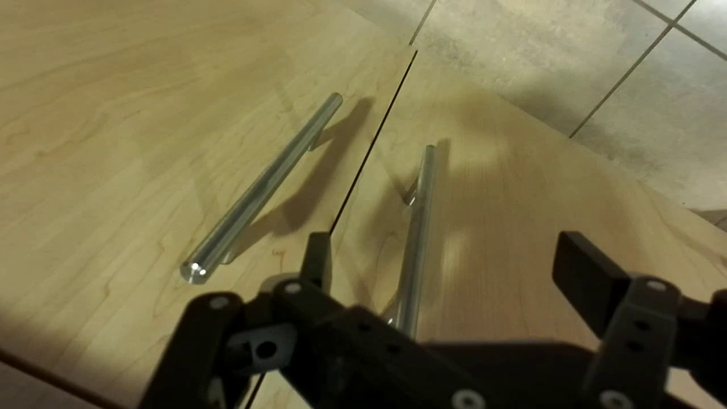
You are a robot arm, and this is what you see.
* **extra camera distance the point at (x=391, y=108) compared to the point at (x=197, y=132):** 6.7 inches
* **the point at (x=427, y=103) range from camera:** 19.6 inches
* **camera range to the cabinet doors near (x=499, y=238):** 13.6 inches
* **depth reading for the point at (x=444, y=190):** 14.3 inches
